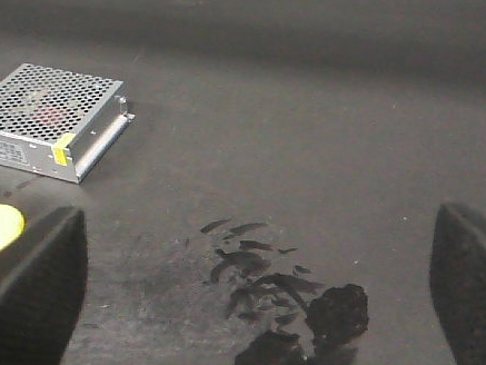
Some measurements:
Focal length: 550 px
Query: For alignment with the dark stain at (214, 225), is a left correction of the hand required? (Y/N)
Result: Y.
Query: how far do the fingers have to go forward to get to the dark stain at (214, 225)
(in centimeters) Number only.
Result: 26.3
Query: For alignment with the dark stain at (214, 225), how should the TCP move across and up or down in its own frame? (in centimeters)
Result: left 3.4, down 16.7
